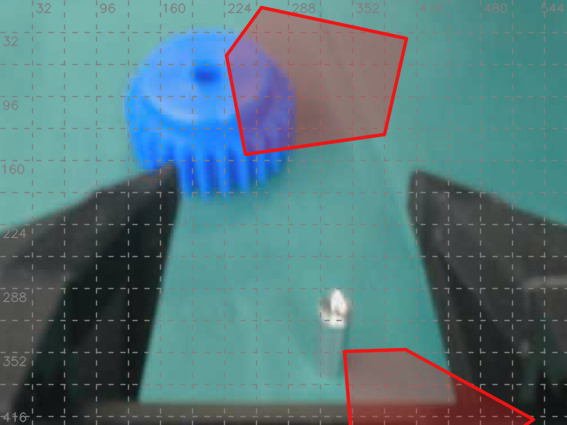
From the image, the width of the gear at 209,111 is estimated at 7.9 cm.
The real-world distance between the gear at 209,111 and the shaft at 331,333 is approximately 11.4 cm.
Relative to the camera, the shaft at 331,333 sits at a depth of 26.5 cm.
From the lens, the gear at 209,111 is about 32.4 cm away.
